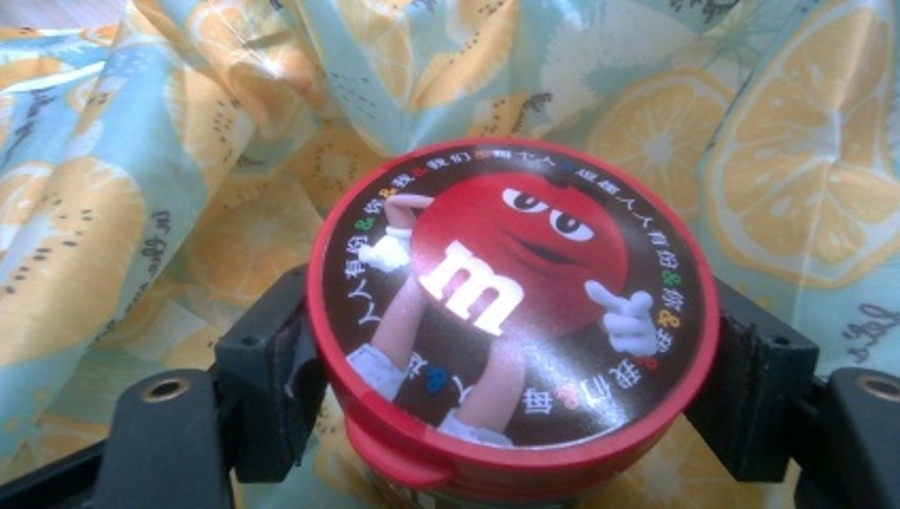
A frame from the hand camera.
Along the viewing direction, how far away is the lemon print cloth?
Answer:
10.8 centimetres
